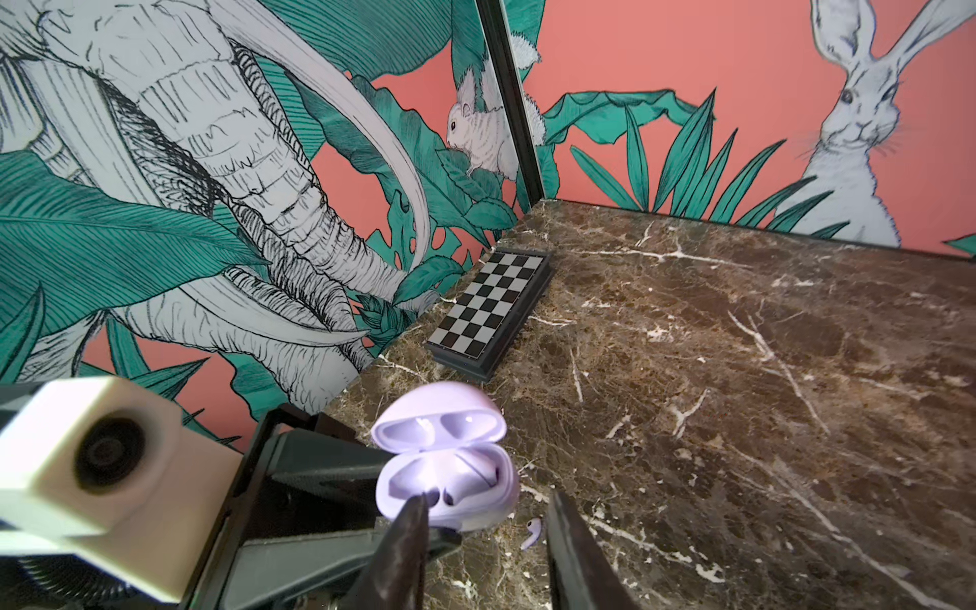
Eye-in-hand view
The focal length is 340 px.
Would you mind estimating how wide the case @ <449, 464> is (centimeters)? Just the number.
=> 4.3
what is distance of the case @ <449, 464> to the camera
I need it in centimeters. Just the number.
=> 11.5
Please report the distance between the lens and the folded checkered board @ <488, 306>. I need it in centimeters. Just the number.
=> 58.2
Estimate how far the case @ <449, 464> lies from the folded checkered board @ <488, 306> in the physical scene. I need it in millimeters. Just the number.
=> 471
